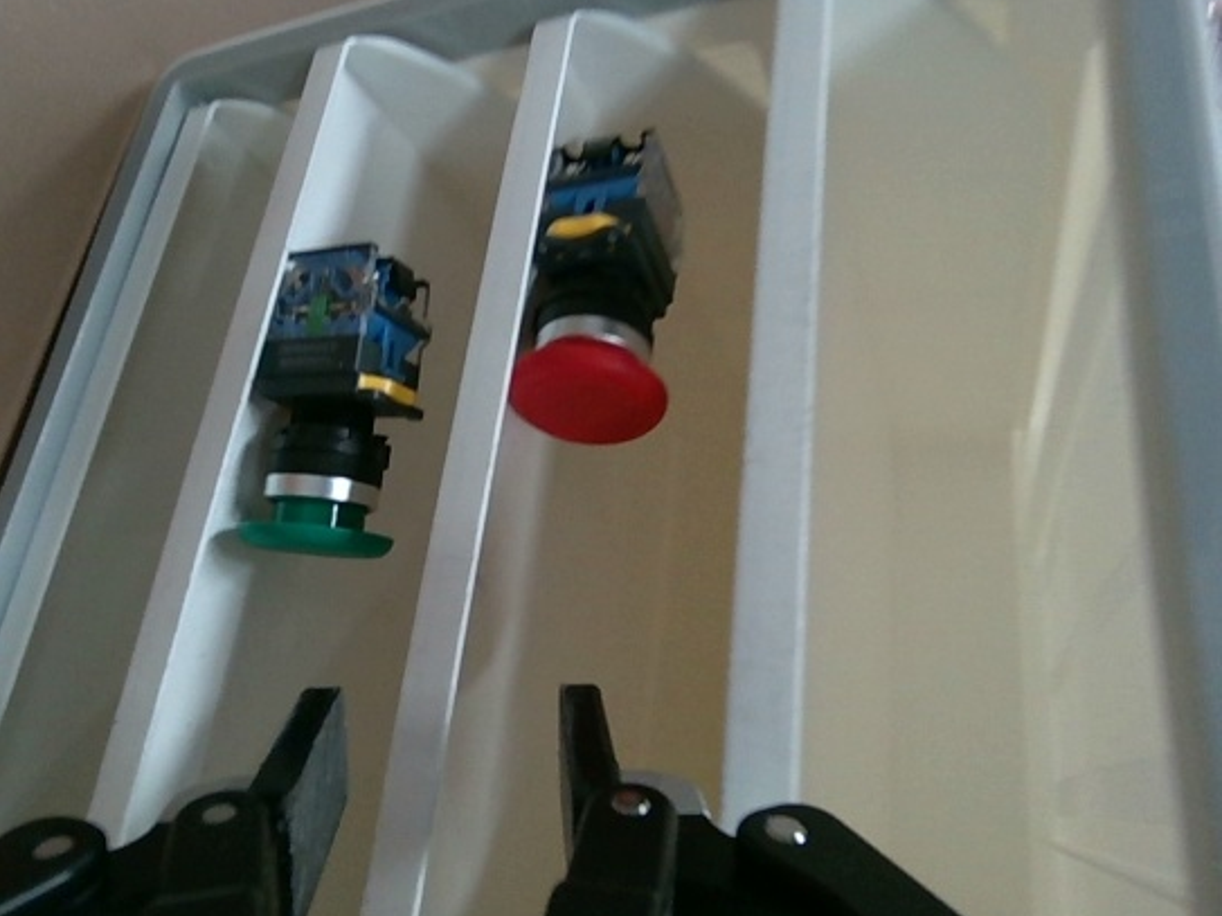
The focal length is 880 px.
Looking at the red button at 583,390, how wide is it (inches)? 1.4 inches
